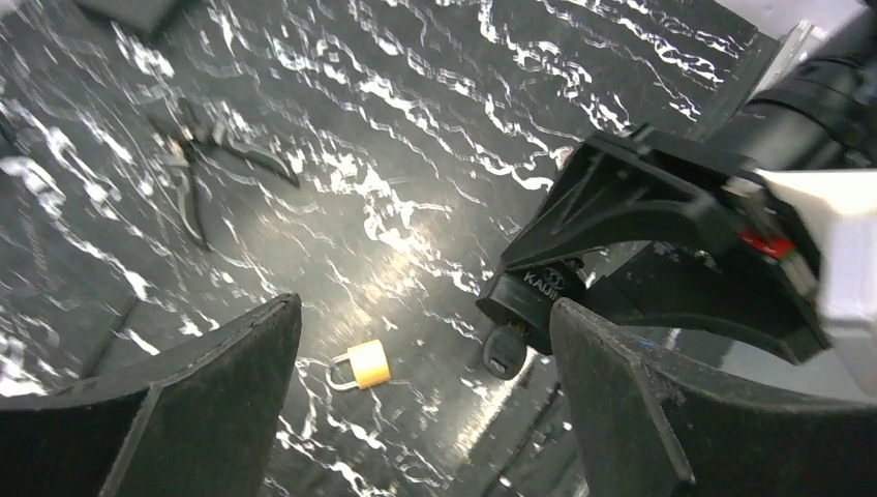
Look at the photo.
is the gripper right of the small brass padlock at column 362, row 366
yes
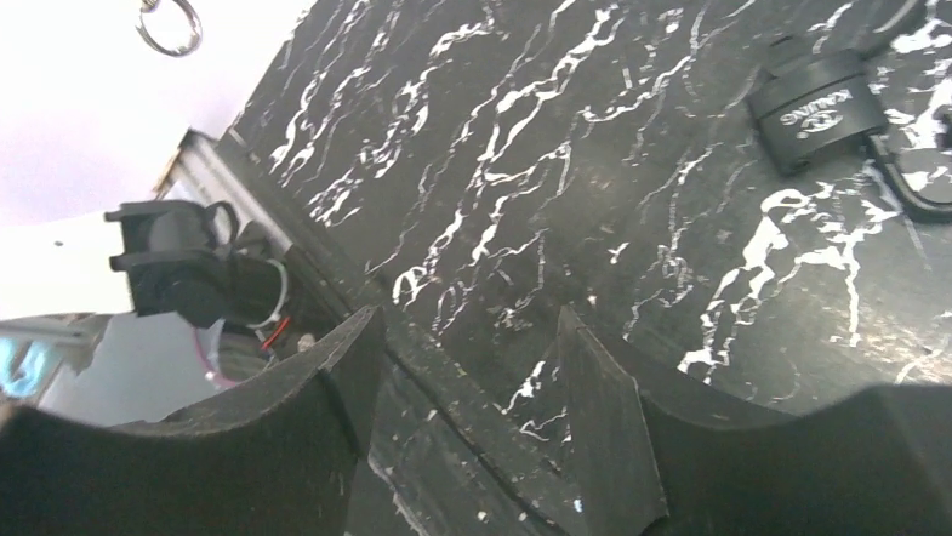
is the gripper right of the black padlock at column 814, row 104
no
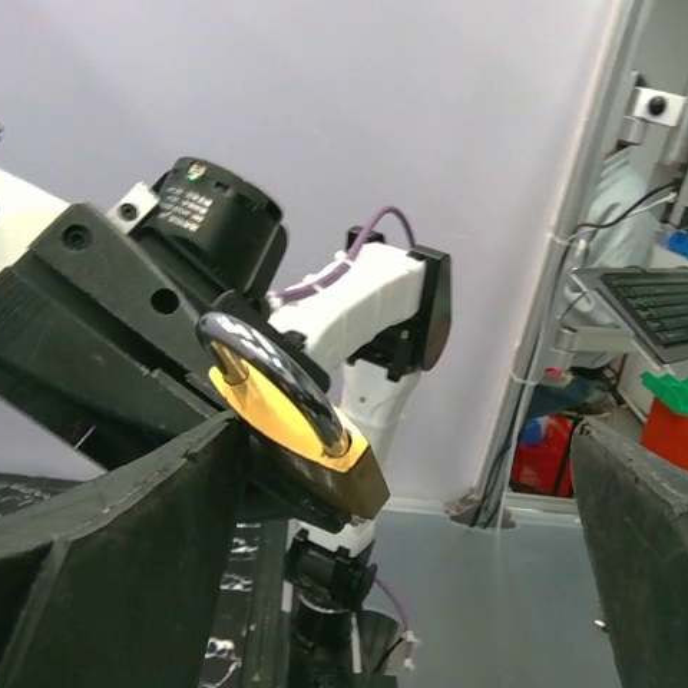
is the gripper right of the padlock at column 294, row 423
yes
